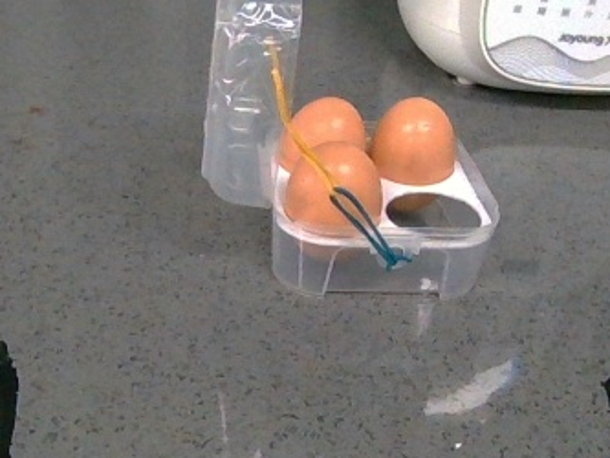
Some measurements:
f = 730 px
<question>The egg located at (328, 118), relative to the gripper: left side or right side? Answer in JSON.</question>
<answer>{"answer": "right"}</answer>
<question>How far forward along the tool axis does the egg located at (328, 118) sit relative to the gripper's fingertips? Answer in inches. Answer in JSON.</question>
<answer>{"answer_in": 9.5}</answer>
